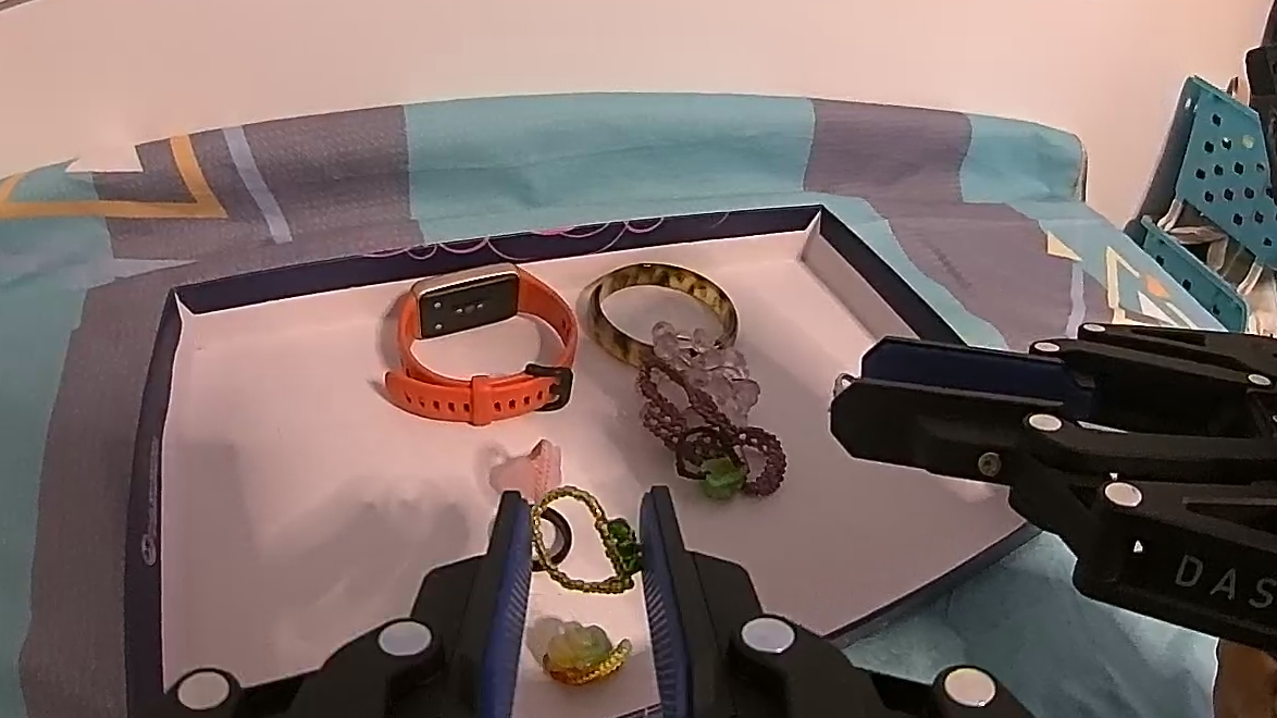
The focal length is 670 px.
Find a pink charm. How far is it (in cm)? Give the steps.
Location: (522, 470)
Opposite edges: (495, 491), (561, 461)
Size in the image = sqrt((561 - 495)^2 + (491 - 461)^2) = 72 px
Physical size ≈ 2.3 cm
Depth = focal length * physical size / size in the image = 670 * 2.3 / 72 = 21.4 cm
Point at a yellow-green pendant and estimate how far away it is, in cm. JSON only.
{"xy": [584, 651], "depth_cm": 16.0}
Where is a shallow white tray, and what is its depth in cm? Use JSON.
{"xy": [230, 466], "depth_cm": 20.0}
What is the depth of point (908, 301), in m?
0.270
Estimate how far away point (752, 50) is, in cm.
37.4
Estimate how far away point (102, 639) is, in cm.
14.6
